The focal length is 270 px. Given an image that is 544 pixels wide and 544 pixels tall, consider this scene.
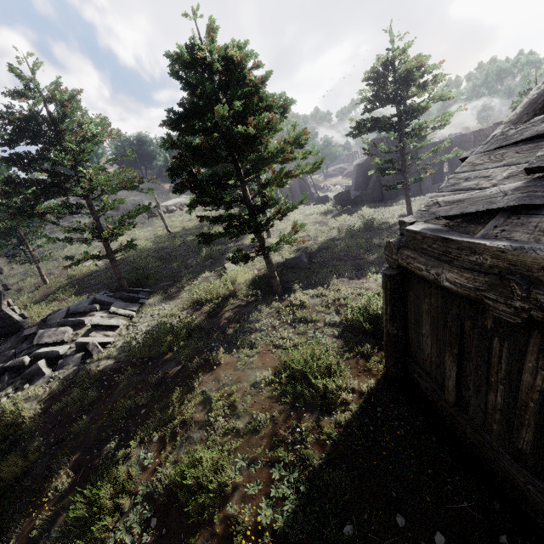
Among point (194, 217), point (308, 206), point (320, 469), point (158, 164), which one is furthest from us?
point (158, 164)

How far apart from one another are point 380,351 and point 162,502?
5.84 metres

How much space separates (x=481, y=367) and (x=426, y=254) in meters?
1.79

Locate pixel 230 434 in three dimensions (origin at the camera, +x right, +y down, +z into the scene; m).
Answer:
(-0.89, 3.49, 5.84)

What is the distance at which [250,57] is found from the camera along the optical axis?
27.0 ft

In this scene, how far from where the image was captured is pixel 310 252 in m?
16.3

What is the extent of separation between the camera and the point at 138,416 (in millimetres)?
7027

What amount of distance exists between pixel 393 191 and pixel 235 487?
28878 mm

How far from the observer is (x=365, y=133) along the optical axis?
59.7ft

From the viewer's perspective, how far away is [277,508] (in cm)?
448

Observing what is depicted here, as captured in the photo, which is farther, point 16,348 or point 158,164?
point 158,164

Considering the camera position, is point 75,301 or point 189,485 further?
point 75,301

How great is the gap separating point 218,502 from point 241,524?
1.92 ft

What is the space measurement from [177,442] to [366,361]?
489 cm

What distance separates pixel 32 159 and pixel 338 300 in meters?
14.9

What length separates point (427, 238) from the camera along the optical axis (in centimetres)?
434

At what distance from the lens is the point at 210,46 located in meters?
8.84

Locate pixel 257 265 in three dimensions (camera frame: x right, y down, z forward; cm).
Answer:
(-84, -36, 1531)

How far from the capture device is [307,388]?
6.13 m

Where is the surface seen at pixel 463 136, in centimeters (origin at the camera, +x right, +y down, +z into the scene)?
(2040, -1443, 2895)

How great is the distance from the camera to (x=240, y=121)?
31.4 ft

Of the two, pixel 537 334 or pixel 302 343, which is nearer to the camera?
pixel 537 334

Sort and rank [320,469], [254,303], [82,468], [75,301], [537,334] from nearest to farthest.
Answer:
[537,334]
[320,469]
[82,468]
[254,303]
[75,301]
